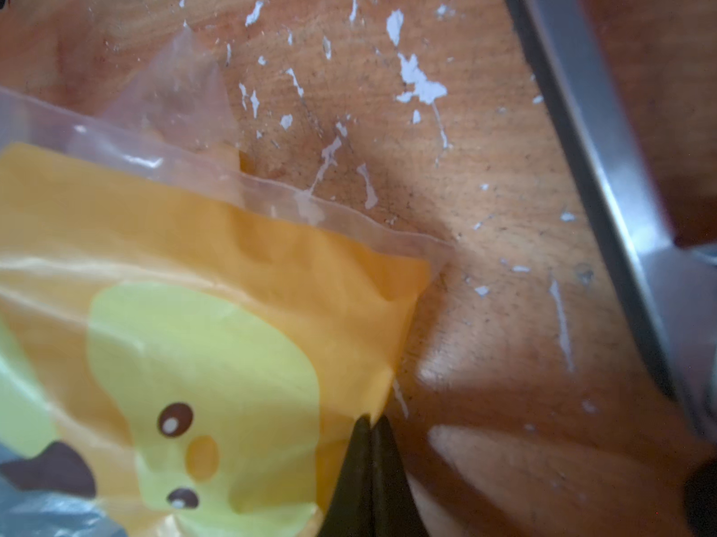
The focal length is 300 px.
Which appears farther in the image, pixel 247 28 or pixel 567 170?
pixel 247 28

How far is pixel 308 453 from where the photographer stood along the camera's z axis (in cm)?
9.8

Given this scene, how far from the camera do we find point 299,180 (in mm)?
119

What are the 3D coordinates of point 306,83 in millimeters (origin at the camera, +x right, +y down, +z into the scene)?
(-20, -67, 116)

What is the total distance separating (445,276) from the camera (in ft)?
0.292

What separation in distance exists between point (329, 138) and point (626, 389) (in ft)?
0.361

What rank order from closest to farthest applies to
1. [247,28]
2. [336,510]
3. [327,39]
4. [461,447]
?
[336,510] → [461,447] → [327,39] → [247,28]

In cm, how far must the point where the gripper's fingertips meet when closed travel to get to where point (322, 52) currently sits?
12.6

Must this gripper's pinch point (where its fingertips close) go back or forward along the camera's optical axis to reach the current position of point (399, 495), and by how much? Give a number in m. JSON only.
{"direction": "back", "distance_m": 0.031}

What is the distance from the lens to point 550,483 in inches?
2.99

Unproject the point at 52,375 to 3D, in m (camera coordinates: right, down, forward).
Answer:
(-0.080, 0.026, 0.083)

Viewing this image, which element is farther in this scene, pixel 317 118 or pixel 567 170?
pixel 317 118

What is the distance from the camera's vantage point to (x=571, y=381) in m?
0.072

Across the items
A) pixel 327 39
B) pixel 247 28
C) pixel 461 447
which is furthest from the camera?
pixel 247 28

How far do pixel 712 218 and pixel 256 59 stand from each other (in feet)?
0.511

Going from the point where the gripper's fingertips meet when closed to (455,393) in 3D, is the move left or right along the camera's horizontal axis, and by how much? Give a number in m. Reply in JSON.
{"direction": "right", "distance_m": 0.023}

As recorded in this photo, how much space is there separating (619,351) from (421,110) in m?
0.079

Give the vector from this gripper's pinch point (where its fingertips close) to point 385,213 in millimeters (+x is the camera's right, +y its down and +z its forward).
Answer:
(4, -66, 3)

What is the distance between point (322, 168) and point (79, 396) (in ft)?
0.313

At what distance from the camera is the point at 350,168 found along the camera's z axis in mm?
106

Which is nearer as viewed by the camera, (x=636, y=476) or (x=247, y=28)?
(x=636, y=476)

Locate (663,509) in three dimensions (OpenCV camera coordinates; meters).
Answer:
(0.067, 0.049, 0.064)

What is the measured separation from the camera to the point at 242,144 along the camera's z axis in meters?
0.137

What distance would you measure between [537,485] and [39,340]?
0.438ft

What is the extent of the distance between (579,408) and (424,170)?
7.2 cm

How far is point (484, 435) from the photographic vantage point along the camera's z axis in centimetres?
8.5

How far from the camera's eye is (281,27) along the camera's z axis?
0.122m
